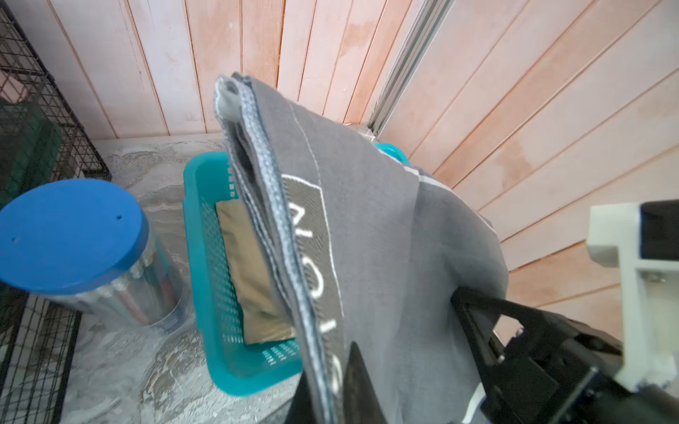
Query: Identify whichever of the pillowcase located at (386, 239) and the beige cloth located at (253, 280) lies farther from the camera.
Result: The beige cloth.
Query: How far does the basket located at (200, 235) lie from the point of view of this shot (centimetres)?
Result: 25.3 centimetres.
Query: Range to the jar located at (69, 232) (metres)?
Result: 0.138 metres.
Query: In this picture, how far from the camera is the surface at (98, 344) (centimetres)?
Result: 26.6 centimetres.
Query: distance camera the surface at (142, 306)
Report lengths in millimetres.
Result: 191 millimetres.
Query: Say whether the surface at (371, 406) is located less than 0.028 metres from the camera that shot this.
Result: No.
